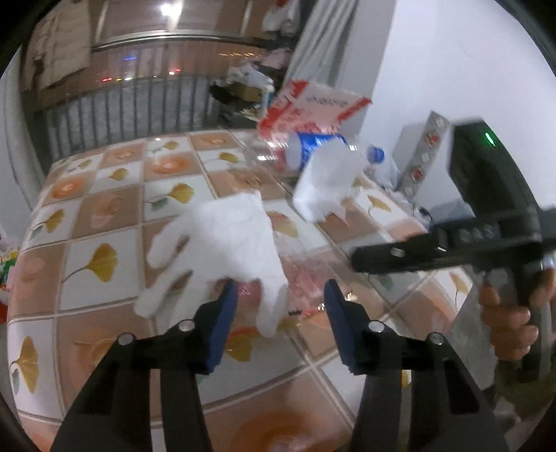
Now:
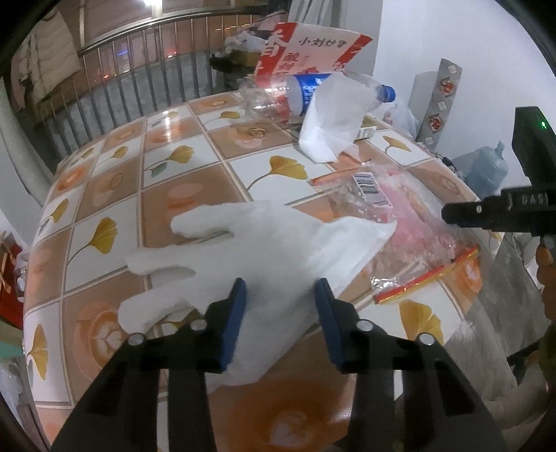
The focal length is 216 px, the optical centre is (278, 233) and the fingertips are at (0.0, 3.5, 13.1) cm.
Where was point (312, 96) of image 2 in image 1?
[311, 157]
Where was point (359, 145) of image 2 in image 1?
[345, 206]
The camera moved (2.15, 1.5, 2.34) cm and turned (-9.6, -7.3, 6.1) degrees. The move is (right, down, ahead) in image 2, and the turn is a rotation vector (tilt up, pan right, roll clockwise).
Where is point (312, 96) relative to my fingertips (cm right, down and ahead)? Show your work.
Same point in image 1: (311, 157)
Lens distortion: too large to triangulate
Depth ≈ 21.9 cm
Right of the camera ≈ 4.2 cm
Down from the camera ≈ -16.6 cm
From the fingertips = (right, down, depth) − fingertips = (4.2, -16.6, 21.9) − (0.0, 3.5, 13.1) = (4.2, -20.1, 8.8) cm
Between the fingers? no
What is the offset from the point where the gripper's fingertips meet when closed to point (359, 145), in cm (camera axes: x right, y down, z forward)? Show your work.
Same point in image 1: (345, 206)
Lens distortion: too large to triangulate
Depth ≈ 26.5 cm
Right of the camera ≈ 11.2 cm
Down from the camera ≈ -12.3 cm
From the fingertips = (right, down, depth) − fingertips = (11.2, -12.3, 26.5) − (0.0, 3.5, 13.1) = (11.2, -15.8, 13.4) cm
Between the fingers? no
